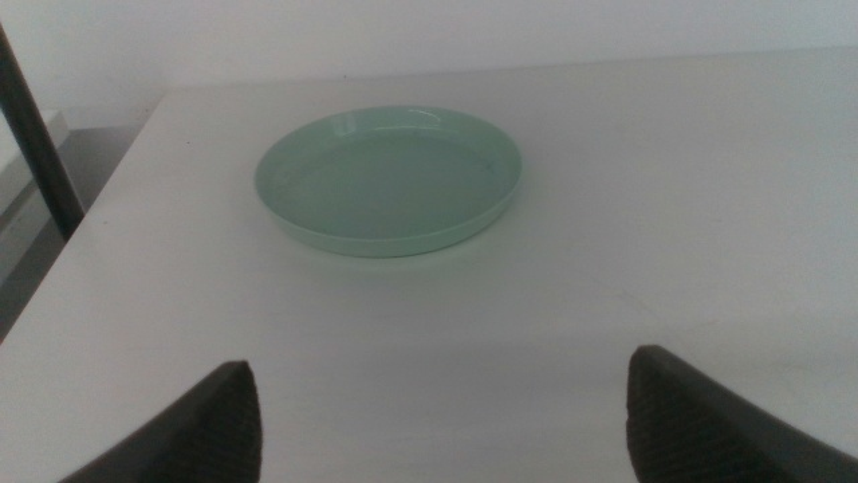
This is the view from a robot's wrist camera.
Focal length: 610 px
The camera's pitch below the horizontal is 35°.
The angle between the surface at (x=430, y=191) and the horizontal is 1°.
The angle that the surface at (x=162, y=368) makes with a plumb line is 90°.
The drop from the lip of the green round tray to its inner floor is 0.6 inches.
